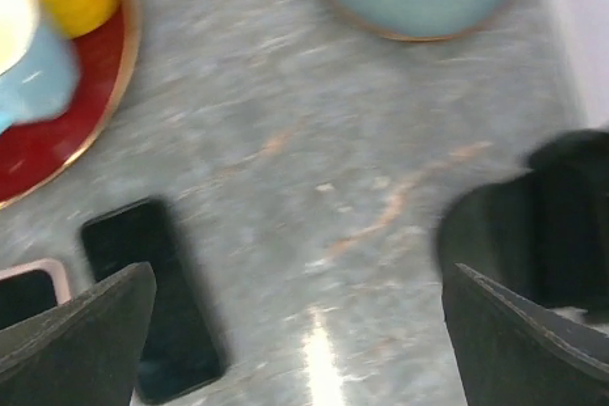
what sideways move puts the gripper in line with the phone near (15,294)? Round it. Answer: The side-to-side move that centers the gripper on the phone near (15,294) is 0.21m left.
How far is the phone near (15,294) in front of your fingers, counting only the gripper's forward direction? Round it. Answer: To be level with the phone near (15,294), the gripper must still advance 0.12m.
